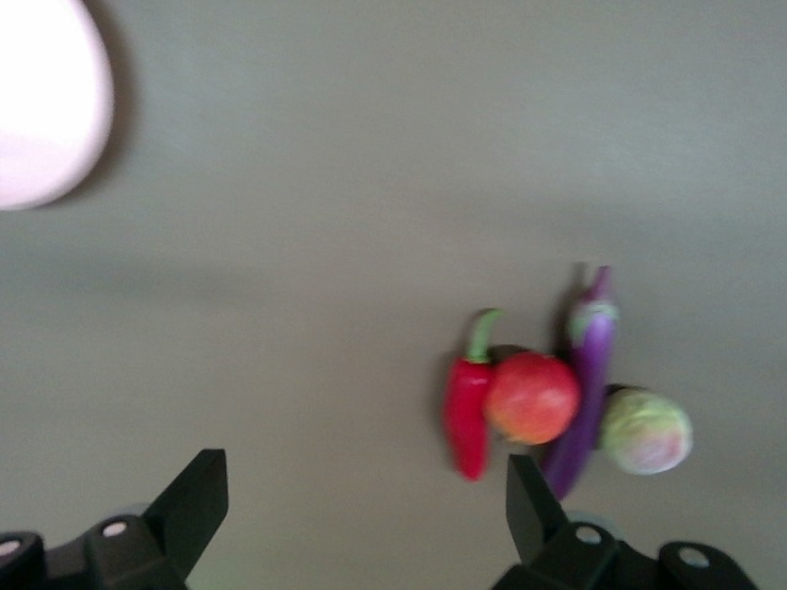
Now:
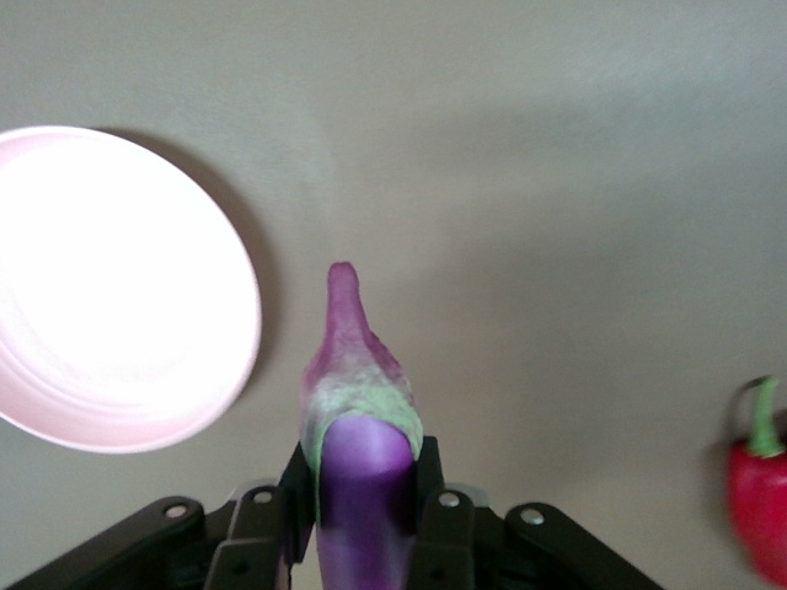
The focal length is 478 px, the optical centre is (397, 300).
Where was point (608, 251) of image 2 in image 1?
[396, 166]
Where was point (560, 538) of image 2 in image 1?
on the gripper
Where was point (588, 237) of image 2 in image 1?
[383, 151]
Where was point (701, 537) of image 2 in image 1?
[428, 427]
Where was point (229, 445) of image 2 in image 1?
[62, 237]
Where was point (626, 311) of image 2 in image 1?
[401, 219]
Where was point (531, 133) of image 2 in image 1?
[355, 55]
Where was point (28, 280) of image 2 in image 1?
out of view
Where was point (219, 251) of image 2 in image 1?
[88, 64]
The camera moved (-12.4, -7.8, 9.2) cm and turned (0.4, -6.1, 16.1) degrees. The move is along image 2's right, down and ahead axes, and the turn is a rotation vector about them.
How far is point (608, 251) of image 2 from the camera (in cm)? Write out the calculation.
Match in image 1: (396, 166)
Lens distortion: small
With the camera's turn undone = (396, 166) rotated by (-0.4, 6.1, -16.1) degrees = (410, 168)
Disparity in x = 410 - 608 = -198 px
Pixels from centre = 410 - 397 = 13 px
Depth = (focal length · move right - pixels from centre · move ahead) / disparity = (478 · (-12.4) - 13 · 9.2) / (-198) = (-5927.2 - 119.6) / (-198) = -6046.8 / (-198) = 30.5 cm
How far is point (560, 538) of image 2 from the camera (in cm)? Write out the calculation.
Match in image 1: it moves with the camera, so can't triangulate
Depth ≈ 10.1 cm
